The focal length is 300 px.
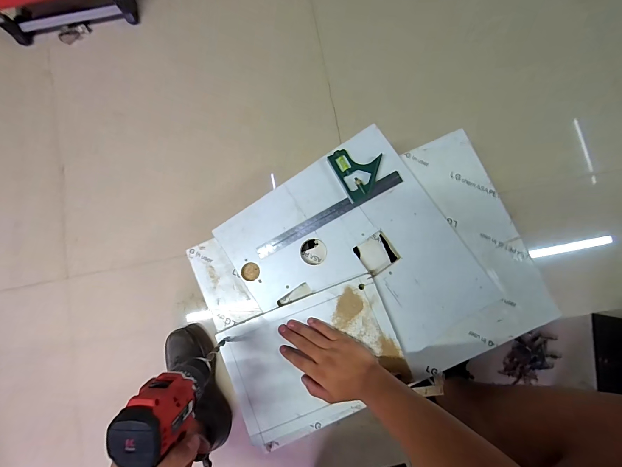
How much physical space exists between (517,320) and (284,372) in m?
0.435

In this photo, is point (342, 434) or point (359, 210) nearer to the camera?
point (359, 210)

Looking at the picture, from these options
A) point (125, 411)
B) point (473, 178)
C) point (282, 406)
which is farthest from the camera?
point (473, 178)

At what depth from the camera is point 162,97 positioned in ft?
2.823

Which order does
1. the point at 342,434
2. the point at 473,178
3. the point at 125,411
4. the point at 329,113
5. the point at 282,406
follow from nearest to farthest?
the point at 125,411
the point at 282,406
the point at 473,178
the point at 342,434
the point at 329,113

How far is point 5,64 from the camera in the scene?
34.22 inches

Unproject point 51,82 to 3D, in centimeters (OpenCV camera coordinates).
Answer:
(-76.0, -44.3, 87.0)

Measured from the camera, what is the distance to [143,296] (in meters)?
0.776

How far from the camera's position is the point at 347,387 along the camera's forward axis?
472 mm

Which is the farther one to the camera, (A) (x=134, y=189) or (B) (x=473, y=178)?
(A) (x=134, y=189)

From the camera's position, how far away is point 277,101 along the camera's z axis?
0.845m

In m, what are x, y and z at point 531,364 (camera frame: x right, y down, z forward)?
(0.539, 0.319, 0.723)

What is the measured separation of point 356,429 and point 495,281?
1.568ft

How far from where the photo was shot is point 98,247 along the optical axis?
31.32 inches

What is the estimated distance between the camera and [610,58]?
37.98 inches

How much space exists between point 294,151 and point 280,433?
65.9 cm

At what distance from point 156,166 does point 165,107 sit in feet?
0.586

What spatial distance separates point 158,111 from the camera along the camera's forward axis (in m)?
0.857

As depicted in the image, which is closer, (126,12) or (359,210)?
(359,210)

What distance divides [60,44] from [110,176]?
1.445 feet

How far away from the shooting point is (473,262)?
1.811ft

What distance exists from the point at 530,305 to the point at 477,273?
0.112 m

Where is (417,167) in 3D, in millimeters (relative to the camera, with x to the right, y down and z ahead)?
(212, -132, 592)
